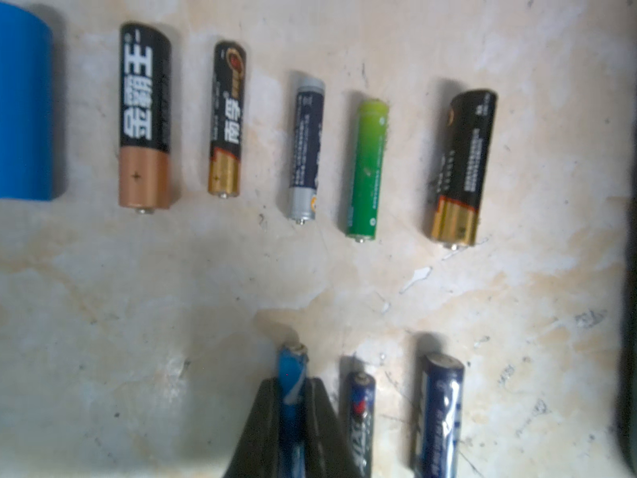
Would you say pixel [556, 149] or pixel [75, 65] is farther from the camera?
a. pixel [75, 65] b. pixel [556, 149]
b

the depth at pixel [18, 74]?
a. 4 cm b. 7 cm
b

does pixel [438, 74] sit further than 4 cm away from the lens
a. No b. Yes
b

Find the depth of pixel [188, 28].
a. 2 cm b. 8 cm c. 4 cm
b

